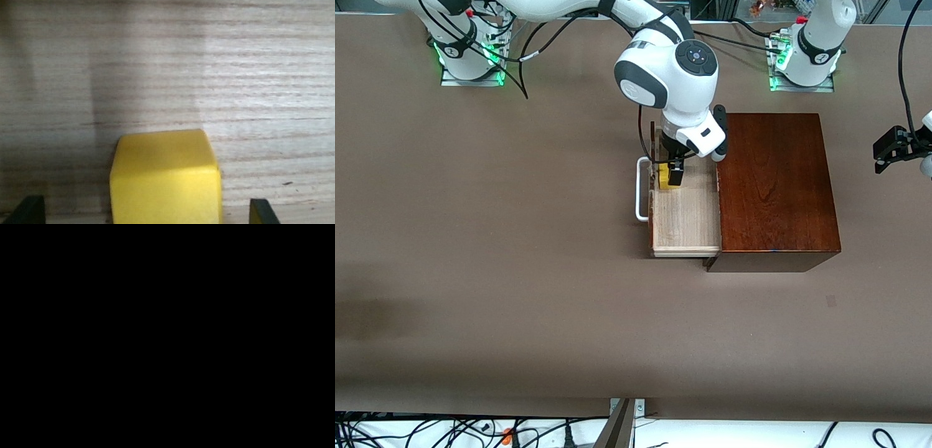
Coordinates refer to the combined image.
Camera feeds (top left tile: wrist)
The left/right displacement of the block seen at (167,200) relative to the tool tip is 0.8 cm to the right.
